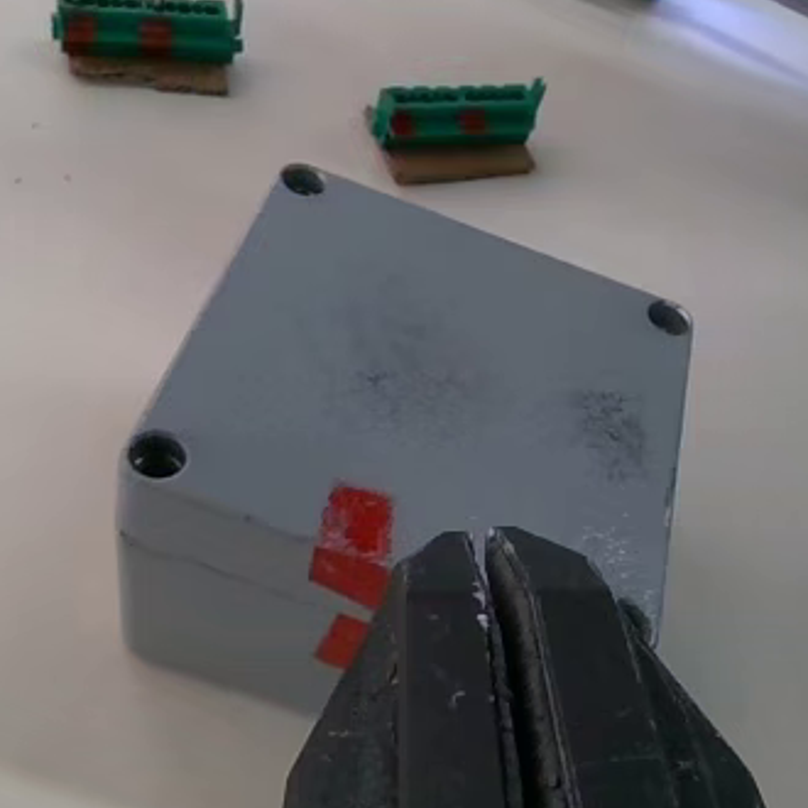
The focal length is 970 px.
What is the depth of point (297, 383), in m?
0.143
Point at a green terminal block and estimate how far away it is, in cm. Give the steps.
Position in the image: (412, 118)
Endpoints: (370, 120), (536, 112)
Size in the image = √((536 - 370)² + (120 - 112)²) = 166 px
Real size ≈ 4.5 cm
Depth = focal length · real size / size in the image = 970 · 4.5 / 166 = 26.3 cm
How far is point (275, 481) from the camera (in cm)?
13.3
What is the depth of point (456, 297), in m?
0.160
